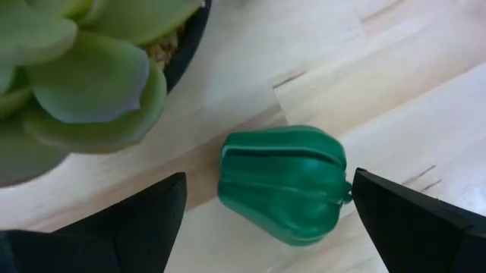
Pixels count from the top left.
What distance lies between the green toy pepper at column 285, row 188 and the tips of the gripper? The green toy pepper at column 285, row 188 is 1.2 cm away.
